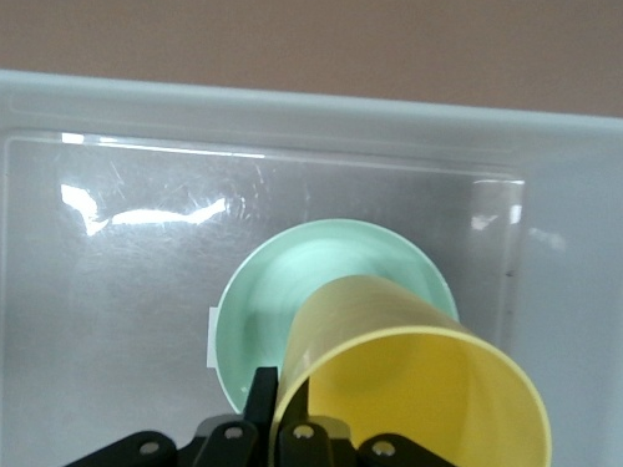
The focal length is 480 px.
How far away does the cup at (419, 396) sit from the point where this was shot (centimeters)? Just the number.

21.1

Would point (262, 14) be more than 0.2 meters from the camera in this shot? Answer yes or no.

Yes

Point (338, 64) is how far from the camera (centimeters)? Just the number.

27.1

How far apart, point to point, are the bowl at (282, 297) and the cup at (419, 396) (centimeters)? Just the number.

8.9

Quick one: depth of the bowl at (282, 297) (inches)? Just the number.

10.3

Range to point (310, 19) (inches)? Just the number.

10.6

